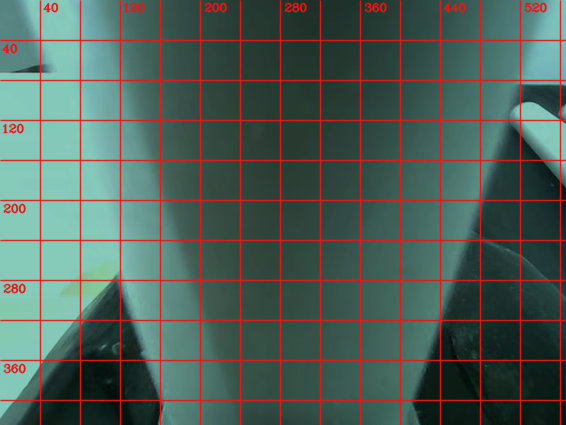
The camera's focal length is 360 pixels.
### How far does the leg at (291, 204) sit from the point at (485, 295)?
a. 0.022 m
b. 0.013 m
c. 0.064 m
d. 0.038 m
d.

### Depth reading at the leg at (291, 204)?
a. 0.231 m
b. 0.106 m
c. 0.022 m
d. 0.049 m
d.

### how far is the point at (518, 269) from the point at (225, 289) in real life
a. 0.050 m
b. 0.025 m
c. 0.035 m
a.

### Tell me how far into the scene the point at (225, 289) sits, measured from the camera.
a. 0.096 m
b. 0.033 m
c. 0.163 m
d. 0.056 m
d.

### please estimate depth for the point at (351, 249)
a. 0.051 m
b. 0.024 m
a.

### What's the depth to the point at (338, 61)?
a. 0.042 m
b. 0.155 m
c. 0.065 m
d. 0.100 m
a.

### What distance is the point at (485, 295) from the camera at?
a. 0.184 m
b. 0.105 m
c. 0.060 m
c.

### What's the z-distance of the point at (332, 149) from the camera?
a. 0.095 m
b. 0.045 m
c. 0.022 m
b.

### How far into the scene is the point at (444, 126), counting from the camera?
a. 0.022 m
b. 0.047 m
b.

